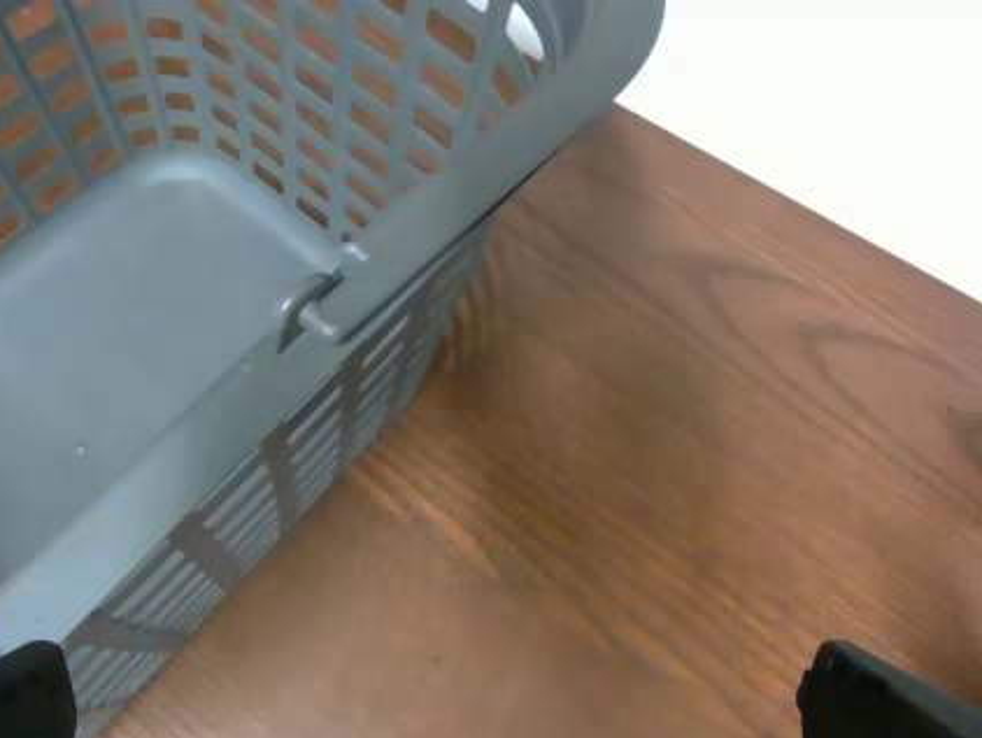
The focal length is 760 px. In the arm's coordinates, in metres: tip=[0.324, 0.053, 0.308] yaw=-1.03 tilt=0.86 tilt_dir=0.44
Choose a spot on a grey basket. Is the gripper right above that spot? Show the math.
Grey basket: pixel (189, 182)
Spot straight below the gripper: (357, 727)
Error right in the picture ≈ -0.119 m
Error up in the picture ≈ 0.314 m
Picture right, in the arm's axes = (cos(yaw), sin(yaw)) = (cos(-1.03), sin(-1.03)) = (0.515, -0.857)
Picture up, in the arm's axes = (-sin(yaw), cos(yaw)) = (0.857, 0.515)
Move = error right × picture right + error up × picture up = -0.119 × (0.515, -0.857) + 0.314 × (0.857, 0.515) = (0.208, 0.264) m
New position = tip + move = (0.324, 0.053) + (0.208, 0.264) = (0.532, 0.317) m
Length of the move = √(0.208² + 0.264²) = 0.336 m
Lined up (within 0.02 m)? 0.336 ≥ 0.02, so no
